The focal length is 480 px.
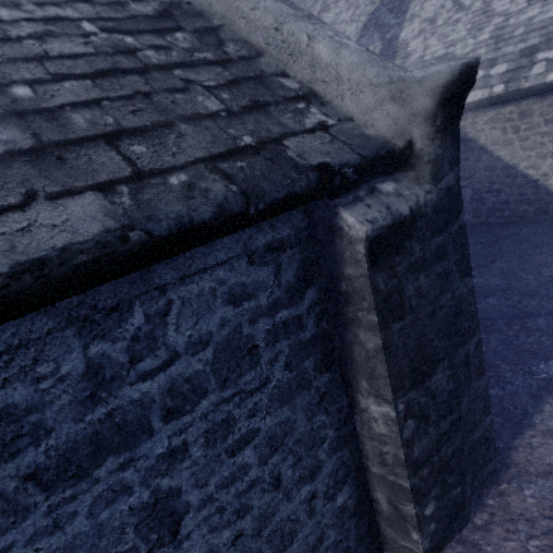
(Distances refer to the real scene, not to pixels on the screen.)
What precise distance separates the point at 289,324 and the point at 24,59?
7.03 ft

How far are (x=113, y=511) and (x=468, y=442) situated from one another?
2.85 metres

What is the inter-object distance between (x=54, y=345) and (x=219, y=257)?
3.10 feet

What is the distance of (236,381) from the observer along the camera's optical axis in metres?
2.62

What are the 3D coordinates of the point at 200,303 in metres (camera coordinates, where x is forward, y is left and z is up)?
(2.45, 0.40, -0.14)

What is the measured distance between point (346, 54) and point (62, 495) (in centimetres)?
322

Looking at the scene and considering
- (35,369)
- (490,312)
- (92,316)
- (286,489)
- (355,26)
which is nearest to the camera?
(35,369)

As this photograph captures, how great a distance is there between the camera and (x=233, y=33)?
374cm

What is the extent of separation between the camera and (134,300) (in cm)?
220

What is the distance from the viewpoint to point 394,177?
3252 mm

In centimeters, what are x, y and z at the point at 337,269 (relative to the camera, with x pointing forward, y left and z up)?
(300, -37, 4)

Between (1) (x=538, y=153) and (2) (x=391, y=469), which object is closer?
(2) (x=391, y=469)

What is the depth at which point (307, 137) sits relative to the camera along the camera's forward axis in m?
3.02

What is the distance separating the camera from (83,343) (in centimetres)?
203

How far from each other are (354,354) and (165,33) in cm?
260

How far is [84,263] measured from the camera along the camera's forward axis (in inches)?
72.7

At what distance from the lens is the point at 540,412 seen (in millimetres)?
4802

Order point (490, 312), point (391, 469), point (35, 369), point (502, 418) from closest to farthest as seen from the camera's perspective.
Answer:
point (35, 369) < point (391, 469) < point (502, 418) < point (490, 312)

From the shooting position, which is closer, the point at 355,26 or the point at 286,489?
the point at 286,489

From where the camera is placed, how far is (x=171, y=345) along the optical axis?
2.33m

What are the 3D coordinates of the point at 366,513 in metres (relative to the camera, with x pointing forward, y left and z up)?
(3.48, -0.65, -1.73)

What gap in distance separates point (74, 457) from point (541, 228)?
11.0 metres

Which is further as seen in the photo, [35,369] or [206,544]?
[206,544]
